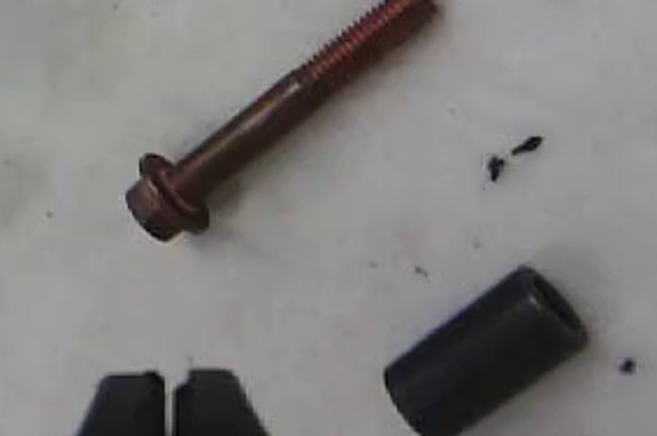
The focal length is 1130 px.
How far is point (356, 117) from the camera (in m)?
0.220
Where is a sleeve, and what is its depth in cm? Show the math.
Pixel: (488, 355)
Edges: (402, 417), (563, 299)
Apparent size = √((563 − 402)² + (417 − 299)²) = 200 px
Real size ≈ 3.5 cm
Distance from the camera = focal length × real size ÷ apparent size = 1130 × 3.5 ÷ 200 = 19.8 cm
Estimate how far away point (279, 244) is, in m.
0.229
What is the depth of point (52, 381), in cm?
25.7
